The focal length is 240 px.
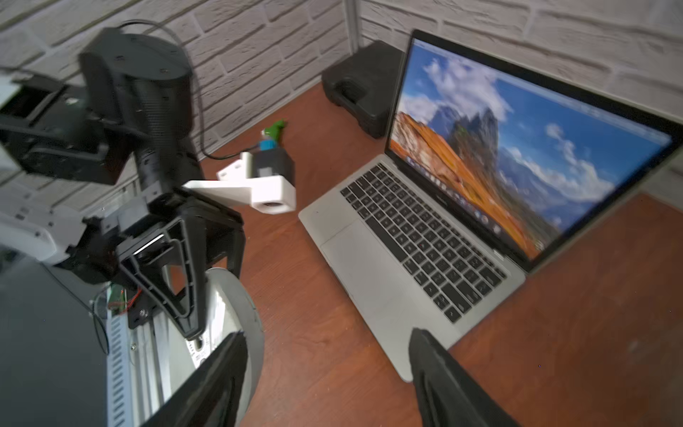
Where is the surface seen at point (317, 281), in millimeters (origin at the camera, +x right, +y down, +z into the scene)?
(-20, 112, 400)

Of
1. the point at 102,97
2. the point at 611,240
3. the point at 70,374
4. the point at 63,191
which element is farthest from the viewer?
the point at 63,191

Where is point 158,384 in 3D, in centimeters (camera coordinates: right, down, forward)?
(-27.4, 26.2, 38.5)

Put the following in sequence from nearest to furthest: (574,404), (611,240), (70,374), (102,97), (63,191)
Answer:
(102,97)
(574,404)
(611,240)
(70,374)
(63,191)

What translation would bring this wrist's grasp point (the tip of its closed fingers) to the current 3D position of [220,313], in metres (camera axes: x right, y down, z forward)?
(-0.080, 0.020, 0.080)

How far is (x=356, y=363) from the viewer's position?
0.33 metres

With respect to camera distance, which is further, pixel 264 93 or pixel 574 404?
pixel 264 93

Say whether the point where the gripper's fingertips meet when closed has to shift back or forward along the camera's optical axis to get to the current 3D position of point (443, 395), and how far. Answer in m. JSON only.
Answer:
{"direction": "back", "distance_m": 0.024}

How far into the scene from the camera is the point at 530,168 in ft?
0.90

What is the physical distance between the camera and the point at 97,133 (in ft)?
0.67

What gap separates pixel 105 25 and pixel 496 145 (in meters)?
0.72

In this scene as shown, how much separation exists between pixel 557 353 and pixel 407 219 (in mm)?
234

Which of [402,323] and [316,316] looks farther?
[316,316]

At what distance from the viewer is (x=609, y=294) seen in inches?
11.64

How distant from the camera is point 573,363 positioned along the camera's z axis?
0.27 meters

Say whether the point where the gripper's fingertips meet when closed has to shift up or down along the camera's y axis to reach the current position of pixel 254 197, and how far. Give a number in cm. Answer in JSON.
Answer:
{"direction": "up", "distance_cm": 6.0}

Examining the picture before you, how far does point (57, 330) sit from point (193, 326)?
22.70 inches

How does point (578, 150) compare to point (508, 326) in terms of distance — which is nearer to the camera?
point (578, 150)

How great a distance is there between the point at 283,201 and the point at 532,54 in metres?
0.48

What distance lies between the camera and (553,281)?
12.44 inches

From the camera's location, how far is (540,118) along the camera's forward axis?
0.811ft

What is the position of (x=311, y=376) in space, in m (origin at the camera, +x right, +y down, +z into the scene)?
(-0.024, 0.219, 0.336)

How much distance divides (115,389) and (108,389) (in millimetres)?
15

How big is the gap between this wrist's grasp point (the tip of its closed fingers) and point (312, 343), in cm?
29.6

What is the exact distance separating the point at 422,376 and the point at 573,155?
27.9 centimetres

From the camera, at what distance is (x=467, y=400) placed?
6.1 centimetres

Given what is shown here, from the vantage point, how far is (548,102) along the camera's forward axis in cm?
23.6
